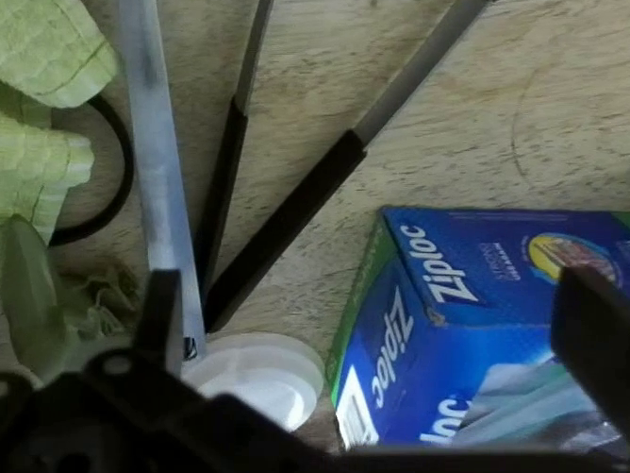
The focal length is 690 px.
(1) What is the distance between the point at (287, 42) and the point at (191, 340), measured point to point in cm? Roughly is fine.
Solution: I'd say 15 centimeters.
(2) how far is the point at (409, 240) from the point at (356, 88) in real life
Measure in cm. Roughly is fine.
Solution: My estimate is 8 centimeters.
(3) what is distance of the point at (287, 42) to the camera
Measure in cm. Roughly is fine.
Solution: The point at (287, 42) sits about 27 centimeters away.
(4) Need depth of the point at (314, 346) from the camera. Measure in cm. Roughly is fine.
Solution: Estimated at 40 centimeters.
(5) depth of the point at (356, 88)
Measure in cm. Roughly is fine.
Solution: Around 29 centimeters.
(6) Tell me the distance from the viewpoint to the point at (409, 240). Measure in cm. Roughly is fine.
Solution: Around 32 centimeters.
